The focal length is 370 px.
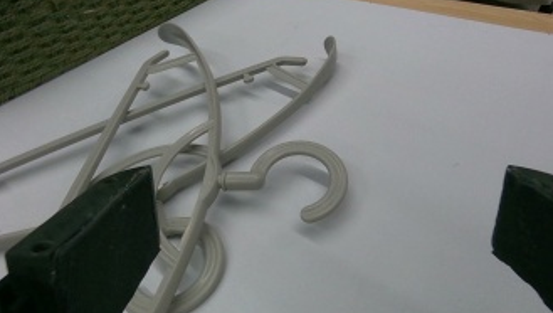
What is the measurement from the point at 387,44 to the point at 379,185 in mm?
196

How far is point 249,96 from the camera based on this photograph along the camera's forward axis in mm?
340

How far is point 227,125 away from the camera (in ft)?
1.02

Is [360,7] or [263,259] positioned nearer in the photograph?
[263,259]

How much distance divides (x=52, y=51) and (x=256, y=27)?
227 millimetres

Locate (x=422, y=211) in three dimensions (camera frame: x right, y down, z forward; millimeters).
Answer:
(91, 34, 222)

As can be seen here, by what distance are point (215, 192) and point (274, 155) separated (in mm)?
46

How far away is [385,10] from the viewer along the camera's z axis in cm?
43.1

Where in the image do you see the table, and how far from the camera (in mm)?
(456, 106), 288 mm

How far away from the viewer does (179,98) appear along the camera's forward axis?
328 mm

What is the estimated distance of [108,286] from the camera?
0.07 m

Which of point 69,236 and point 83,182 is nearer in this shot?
point 69,236

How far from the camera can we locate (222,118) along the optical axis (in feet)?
1.05

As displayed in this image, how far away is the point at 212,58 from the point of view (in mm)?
404

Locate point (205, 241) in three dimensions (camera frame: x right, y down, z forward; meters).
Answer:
(-0.043, 0.052, 0.227)

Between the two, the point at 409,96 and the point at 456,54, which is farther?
the point at 456,54

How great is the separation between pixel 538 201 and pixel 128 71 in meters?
0.41

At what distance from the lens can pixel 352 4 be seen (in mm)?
459
